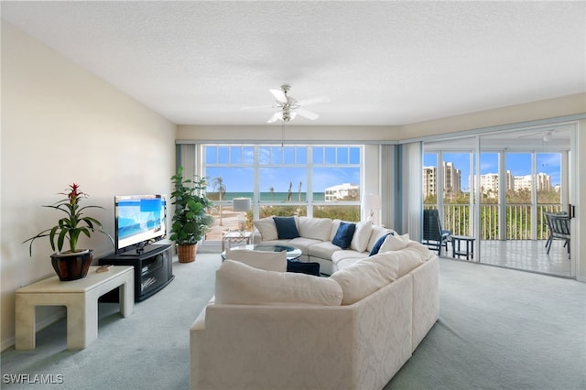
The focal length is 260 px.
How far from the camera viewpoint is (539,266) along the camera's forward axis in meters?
4.54

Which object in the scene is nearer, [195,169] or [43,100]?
[43,100]

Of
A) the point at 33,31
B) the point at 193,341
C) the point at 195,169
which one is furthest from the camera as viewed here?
the point at 195,169

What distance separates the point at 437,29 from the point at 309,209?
4.35 m

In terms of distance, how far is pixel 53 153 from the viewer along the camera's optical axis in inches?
106

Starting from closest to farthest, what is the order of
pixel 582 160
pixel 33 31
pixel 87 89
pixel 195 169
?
pixel 33 31, pixel 87 89, pixel 582 160, pixel 195 169

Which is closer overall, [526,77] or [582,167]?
[526,77]

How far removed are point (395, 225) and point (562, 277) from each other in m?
2.73

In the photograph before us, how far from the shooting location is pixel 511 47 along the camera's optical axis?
2.61 meters

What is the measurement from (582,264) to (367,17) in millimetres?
4820

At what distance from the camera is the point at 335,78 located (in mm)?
3346

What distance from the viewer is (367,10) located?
2.05 m

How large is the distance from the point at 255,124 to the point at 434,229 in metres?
4.40

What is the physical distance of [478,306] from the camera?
3053 millimetres

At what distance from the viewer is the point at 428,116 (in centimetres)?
523

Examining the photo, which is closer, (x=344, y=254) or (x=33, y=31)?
(x=33, y=31)

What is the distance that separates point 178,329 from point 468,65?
4233 mm

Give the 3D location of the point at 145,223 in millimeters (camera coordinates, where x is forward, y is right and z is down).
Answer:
(3873, -2183, 426)

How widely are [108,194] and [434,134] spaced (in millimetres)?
5872

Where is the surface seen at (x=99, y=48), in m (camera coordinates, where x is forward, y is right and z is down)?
(2.66, -1.96, -1.48)

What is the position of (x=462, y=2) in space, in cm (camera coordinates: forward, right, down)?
(198, 128, -146)

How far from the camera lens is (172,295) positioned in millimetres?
3424

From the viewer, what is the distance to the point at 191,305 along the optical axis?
313 cm
